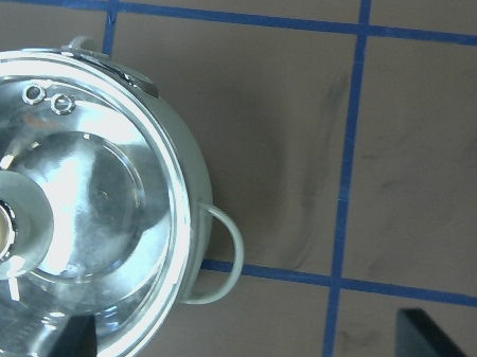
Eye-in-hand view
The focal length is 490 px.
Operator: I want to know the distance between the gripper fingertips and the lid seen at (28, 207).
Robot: Approximately 193 mm
